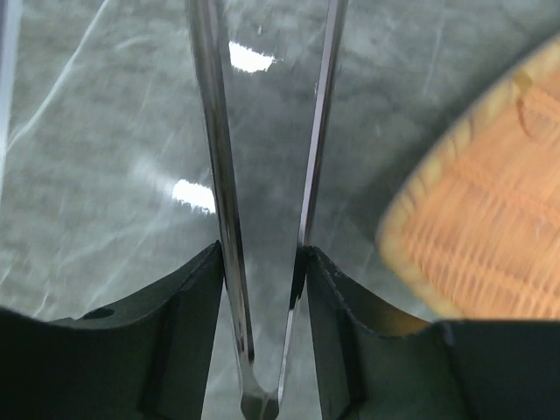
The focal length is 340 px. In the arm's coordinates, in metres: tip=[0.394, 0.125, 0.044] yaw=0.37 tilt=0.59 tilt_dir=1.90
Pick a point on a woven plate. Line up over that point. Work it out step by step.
Woven plate: pixel (469, 232)
Where the gripper would land: (266, 229)
Gap right in the picture ≈ 0.094 m
Gap up in the picture ≈ 0.007 m
Picture right, in the arm's axes = (cos(yaw), sin(yaw)) = (cos(0.37), sin(0.37)) = (0.932, 0.362)
Picture up, in the arm's axes = (-sin(yaw), cos(yaw)) = (-0.362, 0.932)
Move = gap right × picture right + gap up × picture up = 0.094 × (0.932, 0.362) + 0.007 × (-0.362, 0.932) = (0.085, 0.041) m
Target = tip + move = (0.394, 0.125) + (0.085, 0.041) = (0.479, 0.166) m
Length of the move = √(0.085² + 0.041²) = 0.094 m
Lined up before moving (within 0.02 m)? 0.094 ≥ 0.02, so no
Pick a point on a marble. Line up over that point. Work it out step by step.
Marble: pixel (98, 222)
Where the gripper would land: (266, 229)
Gap right in the picture ≈ -0.088 m
Gap up in the picture ≈ 0.003 m
Picture right, in the arm's axes = (cos(yaw), sin(yaw)) = (cos(0.37), sin(0.37)) = (0.932, 0.362)
Picture up, in the arm's axes = (-sin(yaw), cos(yaw)) = (-0.362, 0.932)
Move = gap right × picture right + gap up × picture up = -0.088 × (0.932, 0.362) + 0.003 × (-0.362, 0.932) = (-0.083, -0.029) m
Target = tip + move = (0.394, 0.125) + (-0.083, -0.029) = (0.311, 0.096) m
Length of the move = √((-0.083)² + (-0.029)²) = 0.088 m
Lined up before moving (within 0.02 m)? 0.088 ≥ 0.02, so no
